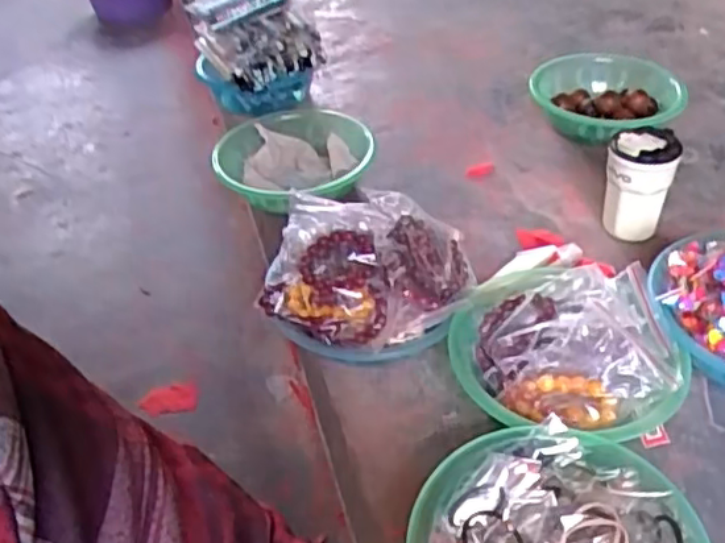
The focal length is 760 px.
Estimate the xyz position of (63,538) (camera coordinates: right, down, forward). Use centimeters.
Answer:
(-9.3, 8.3, 23.7)

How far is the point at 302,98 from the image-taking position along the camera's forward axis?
147.2 centimetres

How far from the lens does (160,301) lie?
1343 mm

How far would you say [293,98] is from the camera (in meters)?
1.474

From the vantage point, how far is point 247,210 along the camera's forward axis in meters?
1.491

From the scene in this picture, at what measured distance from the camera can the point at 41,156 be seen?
5.774 feet

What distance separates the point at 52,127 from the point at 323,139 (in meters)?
1.008

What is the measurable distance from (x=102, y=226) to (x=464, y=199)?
79.0 centimetres

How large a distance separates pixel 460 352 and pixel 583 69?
0.687 metres

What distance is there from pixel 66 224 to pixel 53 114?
0.622 metres

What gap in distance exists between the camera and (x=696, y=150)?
1.162 m

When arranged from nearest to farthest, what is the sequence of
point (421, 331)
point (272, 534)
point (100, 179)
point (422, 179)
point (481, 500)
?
point (272, 534) → point (481, 500) → point (421, 331) → point (422, 179) → point (100, 179)

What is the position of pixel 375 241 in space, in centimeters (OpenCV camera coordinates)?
(1.5, -3.5, 89.3)

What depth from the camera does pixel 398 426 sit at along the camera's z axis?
81.9 cm

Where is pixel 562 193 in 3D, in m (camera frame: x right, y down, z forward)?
(0.295, -0.116, 1.121)

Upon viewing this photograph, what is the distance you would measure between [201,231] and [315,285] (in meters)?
0.715

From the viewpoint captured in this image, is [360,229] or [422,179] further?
[422,179]

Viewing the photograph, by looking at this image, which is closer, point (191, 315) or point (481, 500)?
point (481, 500)

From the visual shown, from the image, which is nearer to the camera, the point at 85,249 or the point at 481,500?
the point at 481,500

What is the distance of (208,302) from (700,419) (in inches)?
32.33

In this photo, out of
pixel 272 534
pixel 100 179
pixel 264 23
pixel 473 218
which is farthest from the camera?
pixel 100 179

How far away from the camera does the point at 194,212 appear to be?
154.6cm

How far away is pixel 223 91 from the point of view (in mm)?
1451
